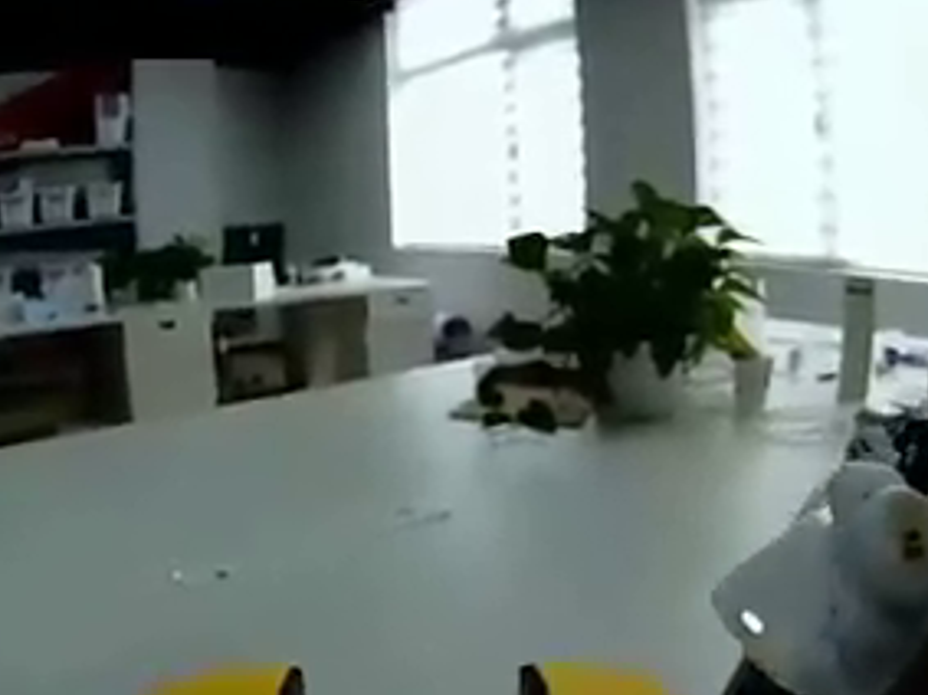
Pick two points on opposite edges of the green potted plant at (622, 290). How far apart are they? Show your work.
Actual size ≈ 33.8 cm
Edges: (588, 215), (674, 403)
Size in the image = √((674 - 588)² + (403 - 215)²) = 207 px
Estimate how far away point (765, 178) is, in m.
2.41
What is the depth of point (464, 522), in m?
0.71
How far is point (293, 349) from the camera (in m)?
4.52
